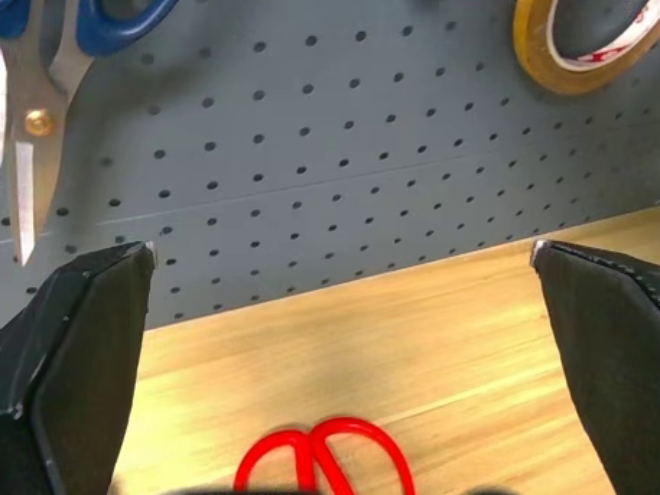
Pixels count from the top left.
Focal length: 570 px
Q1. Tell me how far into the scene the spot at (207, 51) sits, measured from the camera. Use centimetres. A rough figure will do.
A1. 23 centimetres

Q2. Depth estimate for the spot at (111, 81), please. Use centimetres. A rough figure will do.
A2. 23 centimetres

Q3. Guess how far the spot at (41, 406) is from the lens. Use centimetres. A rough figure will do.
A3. 6 centimetres

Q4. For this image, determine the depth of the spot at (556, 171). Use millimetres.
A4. 389 millimetres

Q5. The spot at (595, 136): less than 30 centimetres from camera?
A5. no

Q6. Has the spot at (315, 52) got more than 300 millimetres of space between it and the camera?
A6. no

